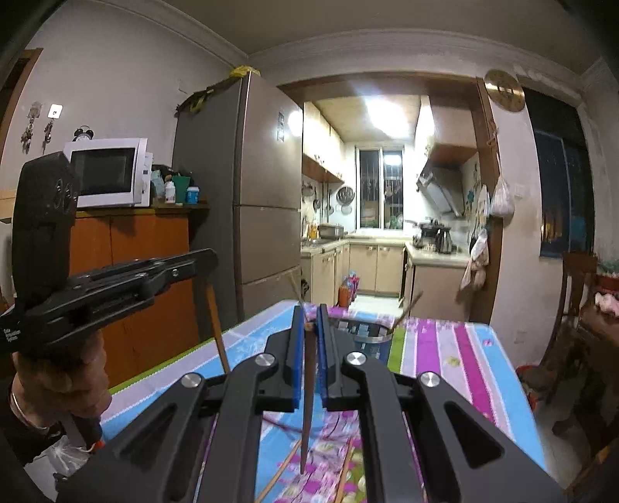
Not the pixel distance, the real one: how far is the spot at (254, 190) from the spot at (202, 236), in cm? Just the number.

35.3

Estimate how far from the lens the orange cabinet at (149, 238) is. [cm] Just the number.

81.0

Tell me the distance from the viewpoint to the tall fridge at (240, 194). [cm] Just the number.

97.3

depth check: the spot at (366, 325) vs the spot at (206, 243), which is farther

spot at (206, 243)

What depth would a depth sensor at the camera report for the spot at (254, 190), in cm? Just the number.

105.1

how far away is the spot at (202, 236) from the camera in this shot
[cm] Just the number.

110.7

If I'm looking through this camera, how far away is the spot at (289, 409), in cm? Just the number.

6.6

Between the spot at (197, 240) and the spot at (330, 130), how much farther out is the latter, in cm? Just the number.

164.3

